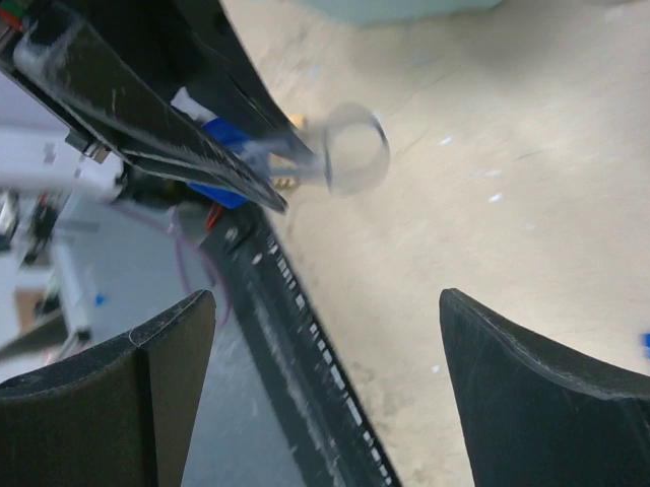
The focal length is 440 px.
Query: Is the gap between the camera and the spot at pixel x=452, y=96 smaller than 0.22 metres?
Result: No
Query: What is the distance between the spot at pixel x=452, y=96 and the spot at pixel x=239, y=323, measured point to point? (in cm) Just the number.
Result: 37.3
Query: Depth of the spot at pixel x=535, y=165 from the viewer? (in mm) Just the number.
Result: 356
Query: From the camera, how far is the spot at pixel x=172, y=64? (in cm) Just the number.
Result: 19.9
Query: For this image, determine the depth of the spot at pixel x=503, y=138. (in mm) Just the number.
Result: 372
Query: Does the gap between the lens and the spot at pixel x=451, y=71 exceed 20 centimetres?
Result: Yes
